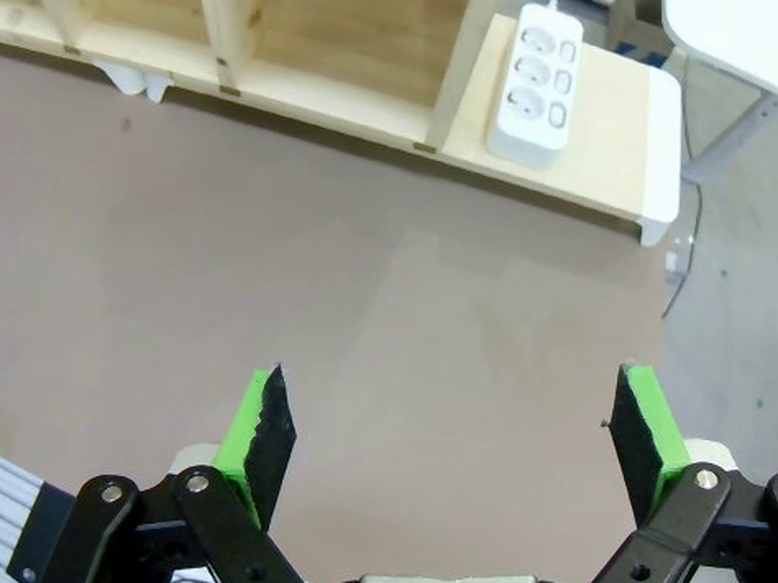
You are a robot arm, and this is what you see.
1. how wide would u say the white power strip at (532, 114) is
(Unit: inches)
2.7 inches
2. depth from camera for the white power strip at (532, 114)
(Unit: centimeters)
53.5 centimeters
